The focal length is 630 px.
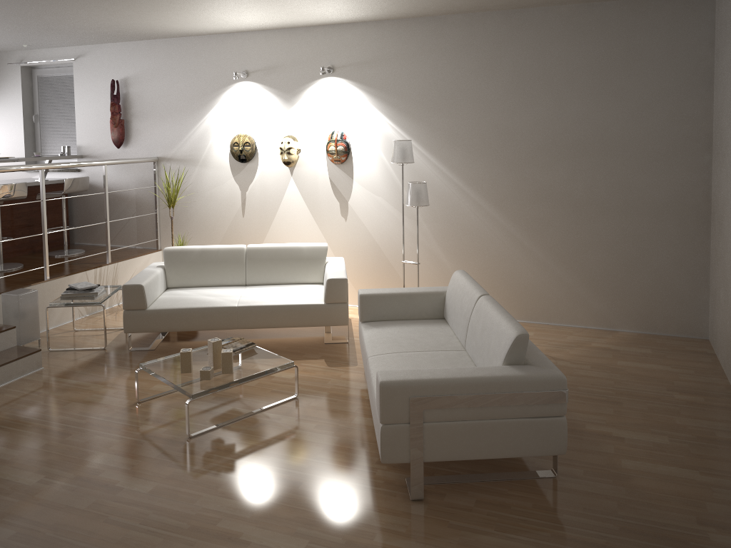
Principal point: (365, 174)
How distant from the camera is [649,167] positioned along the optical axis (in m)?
5.20

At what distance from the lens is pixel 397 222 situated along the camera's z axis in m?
6.04

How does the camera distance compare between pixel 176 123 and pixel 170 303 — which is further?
pixel 176 123

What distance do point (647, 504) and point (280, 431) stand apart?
1.95 meters

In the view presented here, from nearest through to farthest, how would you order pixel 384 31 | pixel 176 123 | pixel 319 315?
pixel 319 315 < pixel 384 31 < pixel 176 123

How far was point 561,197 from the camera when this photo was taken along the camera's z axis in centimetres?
547

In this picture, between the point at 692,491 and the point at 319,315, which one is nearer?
the point at 692,491

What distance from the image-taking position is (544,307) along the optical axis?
5.59m

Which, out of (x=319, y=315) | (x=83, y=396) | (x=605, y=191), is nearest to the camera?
(x=83, y=396)

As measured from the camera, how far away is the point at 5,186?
5.97 m

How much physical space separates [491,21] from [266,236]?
312 centimetres

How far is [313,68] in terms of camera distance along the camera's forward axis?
6249mm

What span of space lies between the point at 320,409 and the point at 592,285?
9.03ft

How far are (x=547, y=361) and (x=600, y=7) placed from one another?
3341 mm

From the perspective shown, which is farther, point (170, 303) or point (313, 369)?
point (170, 303)

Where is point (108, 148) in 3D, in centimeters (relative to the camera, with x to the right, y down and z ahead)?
(-299, -30, 726)

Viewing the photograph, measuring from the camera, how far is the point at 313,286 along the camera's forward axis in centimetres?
548

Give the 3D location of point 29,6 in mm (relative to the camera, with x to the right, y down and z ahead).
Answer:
(-2741, -1365, 5101)

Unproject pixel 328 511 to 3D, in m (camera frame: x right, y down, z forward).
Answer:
(-0.17, 1.55, 2.87)

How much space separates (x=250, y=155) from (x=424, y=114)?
191cm

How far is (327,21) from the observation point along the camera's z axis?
5.95 metres

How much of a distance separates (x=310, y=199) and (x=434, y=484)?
3.64 metres

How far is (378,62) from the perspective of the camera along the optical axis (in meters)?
5.99
